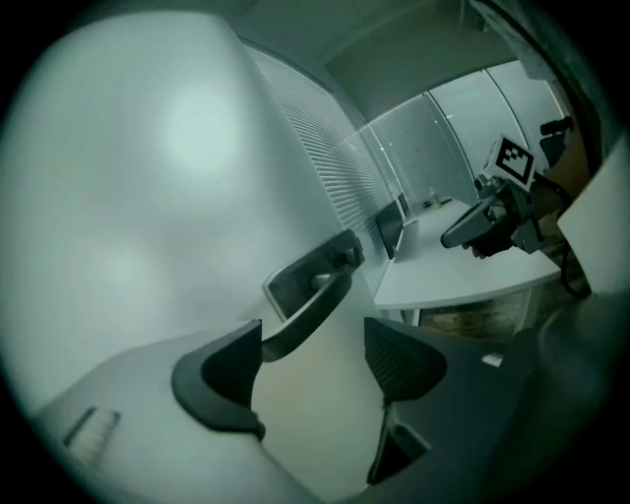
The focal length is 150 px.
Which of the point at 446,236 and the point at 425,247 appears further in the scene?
the point at 425,247

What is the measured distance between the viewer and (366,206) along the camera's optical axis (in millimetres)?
724

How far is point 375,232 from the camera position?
0.714 meters

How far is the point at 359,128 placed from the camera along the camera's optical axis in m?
1.210

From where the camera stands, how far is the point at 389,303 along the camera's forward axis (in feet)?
1.448

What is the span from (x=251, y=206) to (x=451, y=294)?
0.549 meters

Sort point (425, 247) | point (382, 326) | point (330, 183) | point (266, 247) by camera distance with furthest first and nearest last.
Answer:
point (425, 247) > point (330, 183) > point (266, 247) > point (382, 326)

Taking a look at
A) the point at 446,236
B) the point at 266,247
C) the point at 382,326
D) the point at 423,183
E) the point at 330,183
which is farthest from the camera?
the point at 423,183

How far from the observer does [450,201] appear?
3.715 feet

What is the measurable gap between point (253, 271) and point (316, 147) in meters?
0.532

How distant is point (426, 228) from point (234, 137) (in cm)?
110.6

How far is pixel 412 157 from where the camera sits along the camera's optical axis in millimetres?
1730

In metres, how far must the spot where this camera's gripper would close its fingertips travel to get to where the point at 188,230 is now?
0.228

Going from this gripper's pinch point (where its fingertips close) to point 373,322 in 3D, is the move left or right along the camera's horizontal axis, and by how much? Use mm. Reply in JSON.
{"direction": "right", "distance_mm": 25}

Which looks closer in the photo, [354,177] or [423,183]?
[354,177]

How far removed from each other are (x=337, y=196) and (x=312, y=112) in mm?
511

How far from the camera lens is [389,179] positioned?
1.359 metres

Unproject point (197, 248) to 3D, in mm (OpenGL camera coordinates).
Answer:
(-179, 0, -188)

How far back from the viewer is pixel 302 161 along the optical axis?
0.424 meters

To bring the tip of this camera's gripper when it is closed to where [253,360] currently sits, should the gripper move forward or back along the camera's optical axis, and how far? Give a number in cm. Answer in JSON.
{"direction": "back", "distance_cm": 4.6}

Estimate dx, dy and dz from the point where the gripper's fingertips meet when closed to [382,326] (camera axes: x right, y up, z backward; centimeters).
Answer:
(2.6, 1.4, 4.3)

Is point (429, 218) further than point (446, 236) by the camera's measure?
Yes

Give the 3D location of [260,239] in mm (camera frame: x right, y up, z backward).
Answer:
(-106, 17, -270)

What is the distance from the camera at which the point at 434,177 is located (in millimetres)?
1671

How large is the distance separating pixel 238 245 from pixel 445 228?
3.278ft

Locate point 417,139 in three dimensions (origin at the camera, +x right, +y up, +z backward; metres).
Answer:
(1.440, 1.558, -1.573)

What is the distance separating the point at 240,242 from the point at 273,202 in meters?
0.121
